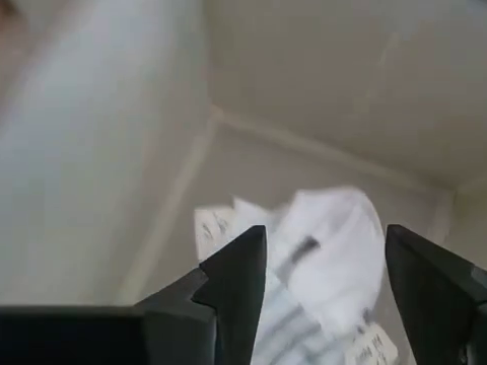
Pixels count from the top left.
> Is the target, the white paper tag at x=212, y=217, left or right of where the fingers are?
With respect to the fingers, the white paper tag at x=212, y=217 is located on the left.
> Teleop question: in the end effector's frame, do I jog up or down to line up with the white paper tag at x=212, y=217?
For pointing at the white paper tag at x=212, y=217, the required vertical shift in the gripper frame is down.
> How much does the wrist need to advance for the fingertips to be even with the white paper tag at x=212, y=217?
The forward distance from the fingertips along the approach axis to the white paper tag at x=212, y=217 is 18.3 centimeters.
